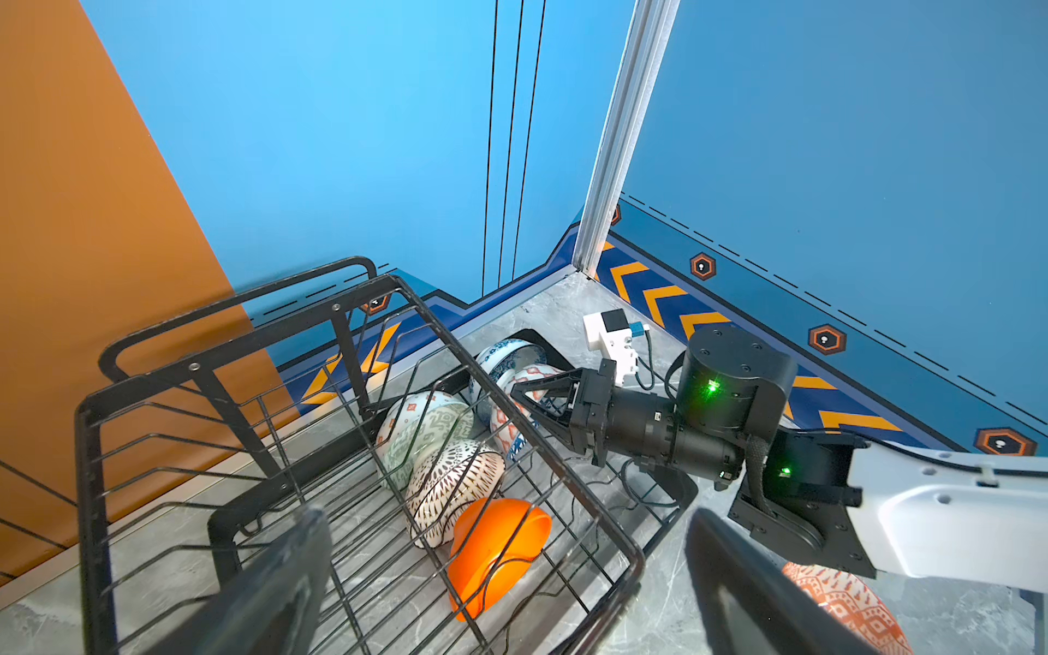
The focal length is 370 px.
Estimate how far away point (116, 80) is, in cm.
24.0
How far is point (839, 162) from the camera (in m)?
0.45
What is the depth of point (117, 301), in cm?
30.3
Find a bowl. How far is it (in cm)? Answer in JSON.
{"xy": [486, 526], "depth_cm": 34.4}
